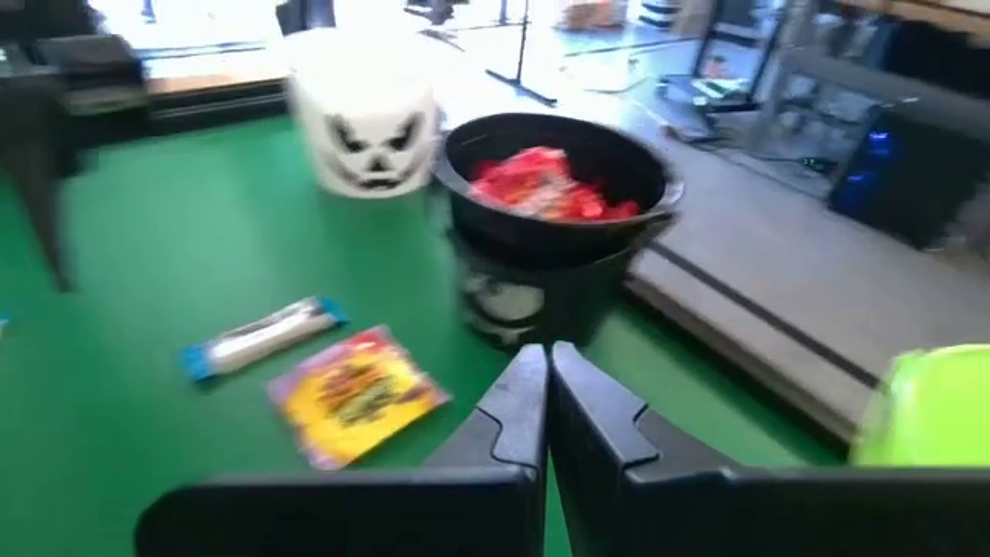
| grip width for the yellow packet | 7.3 cm |
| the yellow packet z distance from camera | 28.1 cm |
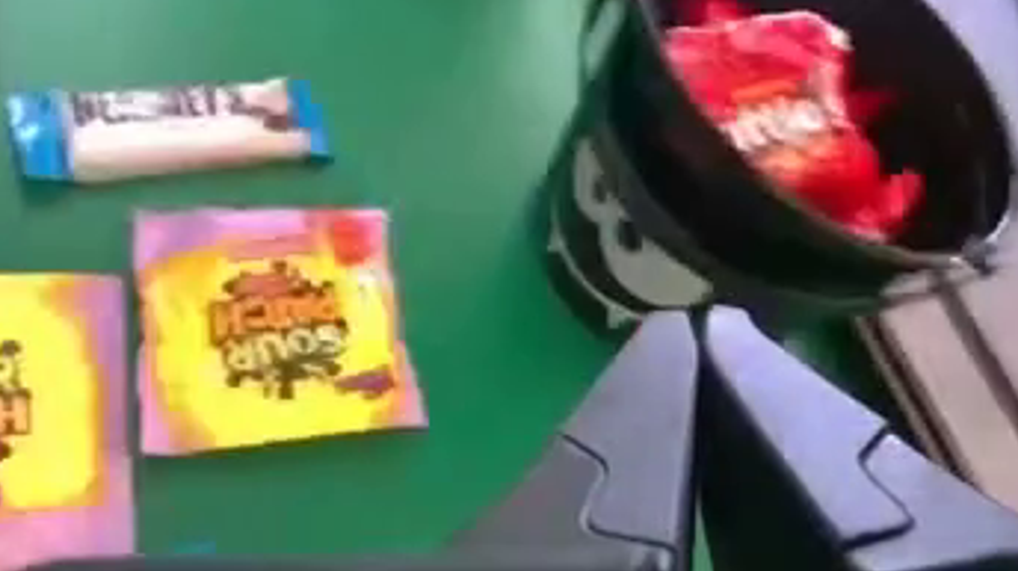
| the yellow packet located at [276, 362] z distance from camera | 27.2 cm |
